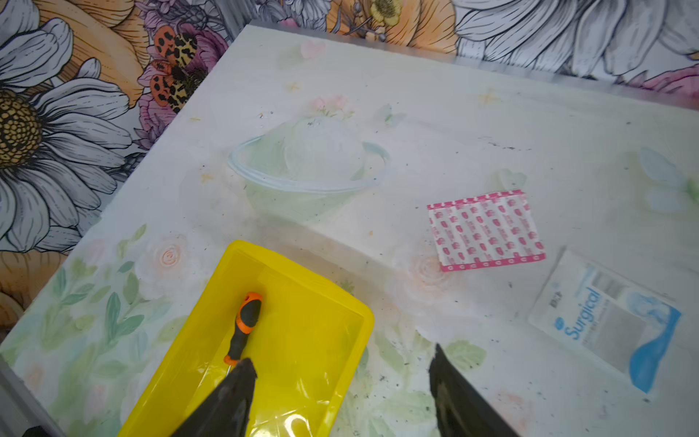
The white-and-blue packet at (605, 322) lies at roughly 0.250 meters from the camera.
The real width of the pink-patterned packet at (485, 231) is roughly 0.119 meters.
distance from the white-and-blue packet at (605, 322) to the handle at (244, 327) is roughly 0.389 meters
Along the camera's viewing axis, the handle is 0.290 meters out.
